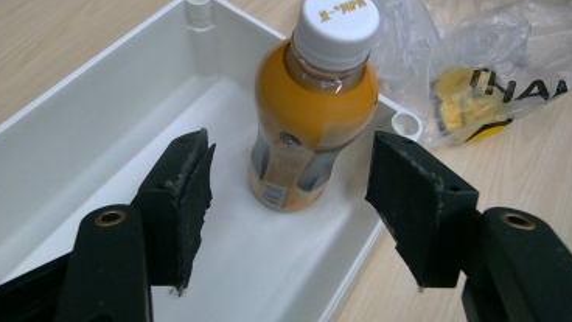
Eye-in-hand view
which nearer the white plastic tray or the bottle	The bottle
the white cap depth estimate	121 mm
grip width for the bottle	53 mm
